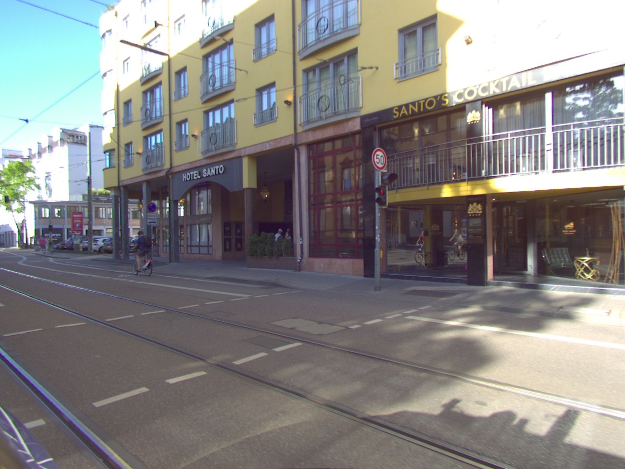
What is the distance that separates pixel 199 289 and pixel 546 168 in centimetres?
988

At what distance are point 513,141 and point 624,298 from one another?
14.6 ft

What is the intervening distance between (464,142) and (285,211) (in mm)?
15990

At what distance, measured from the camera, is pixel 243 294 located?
10.4 meters

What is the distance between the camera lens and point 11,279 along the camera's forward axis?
51.5 ft

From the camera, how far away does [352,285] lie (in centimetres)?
1160

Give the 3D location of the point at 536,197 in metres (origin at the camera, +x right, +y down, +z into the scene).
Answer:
(6.61, -1.07, 11.31)

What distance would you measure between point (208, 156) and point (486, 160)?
13275 mm

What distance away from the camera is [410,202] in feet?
41.8

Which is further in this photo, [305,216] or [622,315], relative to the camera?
[305,216]

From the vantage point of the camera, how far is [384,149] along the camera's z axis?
12883 millimetres

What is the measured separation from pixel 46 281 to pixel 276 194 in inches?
570

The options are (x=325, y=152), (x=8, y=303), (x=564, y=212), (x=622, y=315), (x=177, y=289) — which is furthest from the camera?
(x=564, y=212)

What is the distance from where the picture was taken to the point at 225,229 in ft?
79.2

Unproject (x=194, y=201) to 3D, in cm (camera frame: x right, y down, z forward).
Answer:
(-785, -214, 2616)

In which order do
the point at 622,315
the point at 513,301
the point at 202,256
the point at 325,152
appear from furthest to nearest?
the point at 202,256 > the point at 325,152 > the point at 513,301 > the point at 622,315

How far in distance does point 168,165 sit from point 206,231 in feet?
15.9

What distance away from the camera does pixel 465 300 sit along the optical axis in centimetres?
874

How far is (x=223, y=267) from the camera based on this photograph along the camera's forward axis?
18.9 meters

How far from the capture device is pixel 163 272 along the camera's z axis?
717 inches

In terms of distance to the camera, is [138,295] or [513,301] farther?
[138,295]

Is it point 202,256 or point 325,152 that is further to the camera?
point 202,256

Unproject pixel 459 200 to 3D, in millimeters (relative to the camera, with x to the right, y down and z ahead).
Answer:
(4756, -1063, 12472)
